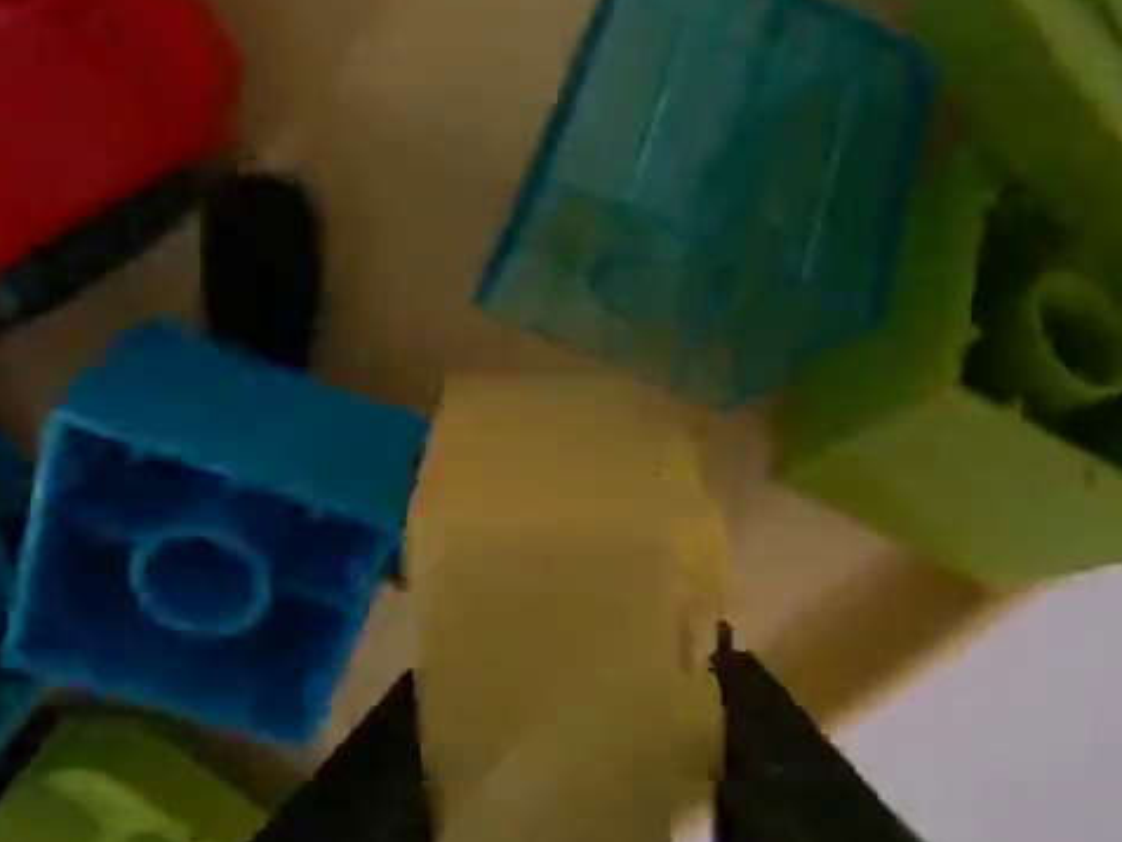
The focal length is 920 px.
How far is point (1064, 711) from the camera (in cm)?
13.0
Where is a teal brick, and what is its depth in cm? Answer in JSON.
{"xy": [709, 156], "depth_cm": 8.4}
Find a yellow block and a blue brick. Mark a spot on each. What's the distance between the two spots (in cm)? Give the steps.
Yellow block: at (572, 591), depth ≈ 6.8 cm
Blue brick: at (205, 530), depth ≈ 8.5 cm
Difference across the image ≈ 3.4 cm
Depth difference = 8.5 - 6.8 = 1.7 cm
Distance = √(difference across the image² + depth difference²) = √(3.4² + 1.7²) = 3.8 cm
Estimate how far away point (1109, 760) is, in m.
0.133
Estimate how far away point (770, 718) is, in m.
0.077
